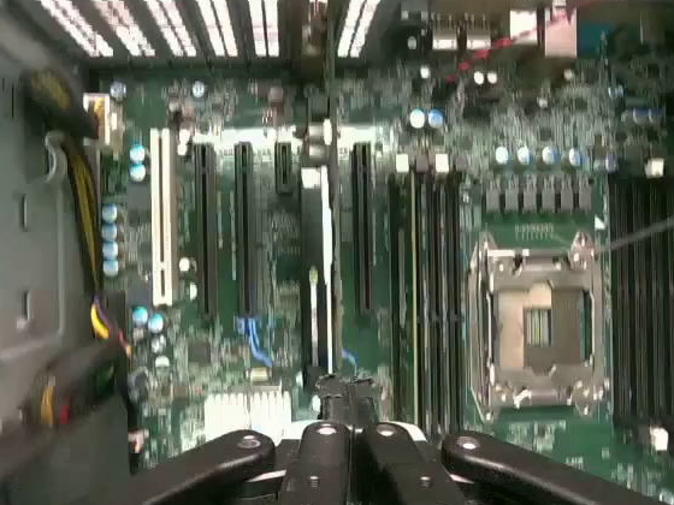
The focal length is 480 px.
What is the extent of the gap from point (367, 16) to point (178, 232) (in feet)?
0.442

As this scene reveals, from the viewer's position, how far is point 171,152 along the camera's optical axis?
232mm

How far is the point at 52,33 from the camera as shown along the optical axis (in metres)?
0.200

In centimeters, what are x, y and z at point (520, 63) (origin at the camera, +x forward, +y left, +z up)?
(25.3, -9.7, 10.0)

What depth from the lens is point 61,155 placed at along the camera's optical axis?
0.644 feet

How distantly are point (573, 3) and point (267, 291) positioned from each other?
8.15 inches

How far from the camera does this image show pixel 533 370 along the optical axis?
256 mm

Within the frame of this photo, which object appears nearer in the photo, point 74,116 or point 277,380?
point 74,116

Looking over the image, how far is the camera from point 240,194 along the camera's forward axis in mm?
243

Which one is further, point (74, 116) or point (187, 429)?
point (187, 429)

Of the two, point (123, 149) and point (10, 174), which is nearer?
point (10, 174)

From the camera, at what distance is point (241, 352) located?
24.2cm

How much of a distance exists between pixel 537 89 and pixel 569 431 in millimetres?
187

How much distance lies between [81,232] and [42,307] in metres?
0.046

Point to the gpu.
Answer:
[319, 263]

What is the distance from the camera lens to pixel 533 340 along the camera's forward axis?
0.256 meters

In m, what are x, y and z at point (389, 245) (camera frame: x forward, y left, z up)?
(0.251, -0.027, 0.003)

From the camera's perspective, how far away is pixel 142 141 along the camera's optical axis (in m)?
0.238
